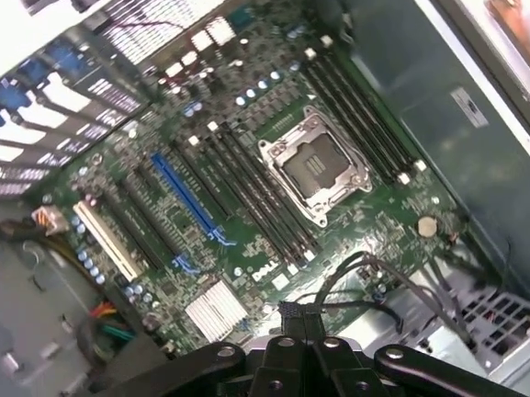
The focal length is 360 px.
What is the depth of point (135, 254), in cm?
33.3
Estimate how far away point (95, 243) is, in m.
0.340
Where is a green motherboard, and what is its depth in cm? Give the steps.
Location: (226, 244)
Edges: (112, 287), (380, 99)
Size in pixels = √((380 − 112)² + (287 − 99)²) = 327 px
True size ≈ 31.4 cm
Depth = focal length × true size / size in pixels = 360 × 31.4 / 327 = 34.6 cm
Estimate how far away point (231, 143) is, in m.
0.348
